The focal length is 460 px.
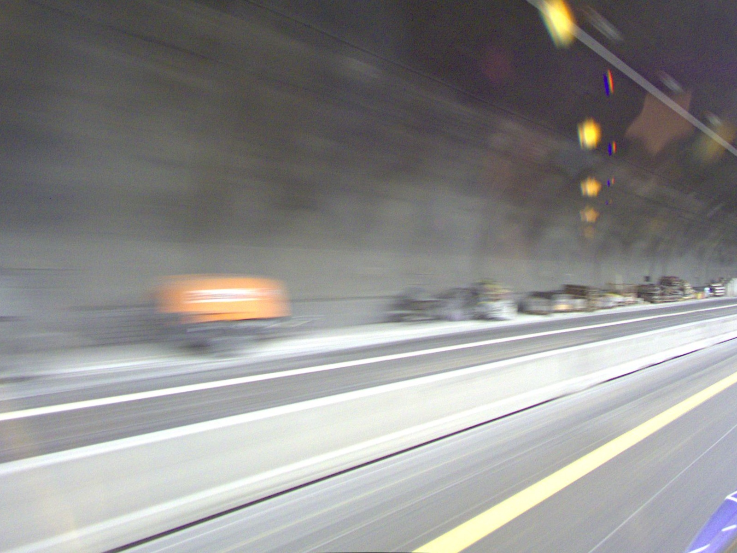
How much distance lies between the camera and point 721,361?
7.87m

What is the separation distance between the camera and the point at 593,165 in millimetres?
17943

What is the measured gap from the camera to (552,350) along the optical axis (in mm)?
8969

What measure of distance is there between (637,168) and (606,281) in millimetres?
5973

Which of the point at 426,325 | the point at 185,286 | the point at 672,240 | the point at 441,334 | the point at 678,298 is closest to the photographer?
the point at 185,286

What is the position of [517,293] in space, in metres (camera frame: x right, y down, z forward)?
(5.89, 0.64, 18.00)

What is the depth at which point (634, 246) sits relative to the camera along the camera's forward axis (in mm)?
25145

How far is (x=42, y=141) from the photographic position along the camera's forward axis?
795 centimetres

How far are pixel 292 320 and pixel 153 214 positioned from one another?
353 centimetres

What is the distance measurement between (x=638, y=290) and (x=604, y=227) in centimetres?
536

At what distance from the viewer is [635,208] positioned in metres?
22.9

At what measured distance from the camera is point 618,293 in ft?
69.5

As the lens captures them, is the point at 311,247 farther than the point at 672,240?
No

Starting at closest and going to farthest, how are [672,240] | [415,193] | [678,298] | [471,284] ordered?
[415,193]
[471,284]
[678,298]
[672,240]

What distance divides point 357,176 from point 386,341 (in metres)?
4.45

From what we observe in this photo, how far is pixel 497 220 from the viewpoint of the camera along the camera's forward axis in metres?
16.7

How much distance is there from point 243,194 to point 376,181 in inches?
150

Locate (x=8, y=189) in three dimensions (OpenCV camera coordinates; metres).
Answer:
(-6.18, -1.44, 7.91)

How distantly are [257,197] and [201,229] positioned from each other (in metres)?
1.45

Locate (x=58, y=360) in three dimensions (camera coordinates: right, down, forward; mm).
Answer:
(-4535, 1185, 6770)

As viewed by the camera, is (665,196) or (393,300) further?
(665,196)

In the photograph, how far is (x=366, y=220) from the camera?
42.6 feet

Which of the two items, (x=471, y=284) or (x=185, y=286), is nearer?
(x=185, y=286)
